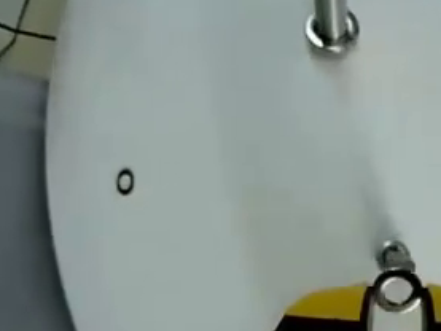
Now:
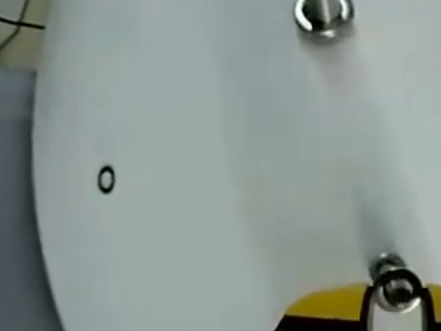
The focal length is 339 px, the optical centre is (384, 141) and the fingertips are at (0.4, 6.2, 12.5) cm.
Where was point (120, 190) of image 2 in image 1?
[138, 193]
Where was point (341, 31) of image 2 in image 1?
[347, 46]
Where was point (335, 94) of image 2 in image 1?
[341, 106]
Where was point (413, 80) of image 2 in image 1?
[410, 91]
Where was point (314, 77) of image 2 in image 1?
[321, 89]
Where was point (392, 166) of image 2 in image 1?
[393, 169]
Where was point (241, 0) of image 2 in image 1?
[252, 17]
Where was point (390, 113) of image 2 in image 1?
[391, 121]
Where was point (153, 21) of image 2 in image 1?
[167, 34]
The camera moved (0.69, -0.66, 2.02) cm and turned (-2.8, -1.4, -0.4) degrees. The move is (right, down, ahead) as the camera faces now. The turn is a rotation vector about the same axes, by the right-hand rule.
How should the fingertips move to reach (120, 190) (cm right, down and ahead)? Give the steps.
In image 1: (138, 193)
Lens distortion: too large to triangulate
Depth by eye: about 16.9 cm
Right of the camera: about -17.2 cm
Down from the camera: about 3.1 cm
Offset = (right, down, depth) - fingertips = (-17.2, 3.1, 16.9) - (0.4, 6.2, 12.5) = (-17.6, -3.1, 4.4) cm
Between the fingers? no
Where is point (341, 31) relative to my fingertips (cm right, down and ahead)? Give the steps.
In image 1: (347, 46)
Lens distortion: small
Without the rotation = (347, 46) rotated by (2.8, 1.4, 0.4) degrees = (356, 28)
Parallax in x = 356 - 341 = 15 px
Pixels from centre = 356 - 384 = -28 px
Depth = (focal length * move right - pixels from centre * move ahead) / parallax = (339 * 0.69 - (-28) * 2.02) / 15 = (233.91 - (-56.56)) / 15 = 290.47 / 15 = 19.4 cm
Right of the camera: about -2.6 cm
Down from the camera: about -6.6 cm
Offset = (right, down, depth) - fingertips = (-2.6, -6.6, 19.4) - (0.4, 6.2, 12.5) = (-3.0, -12.8, 6.9) cm
Between the fingers? no
